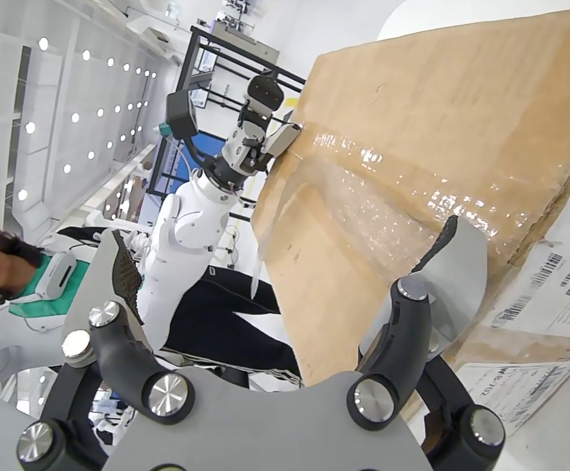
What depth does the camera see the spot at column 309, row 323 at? about 22.7 centimetres
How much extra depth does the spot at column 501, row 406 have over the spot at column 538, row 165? about 8.9 centimetres
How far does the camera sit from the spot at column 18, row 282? about 85.6 centimetres
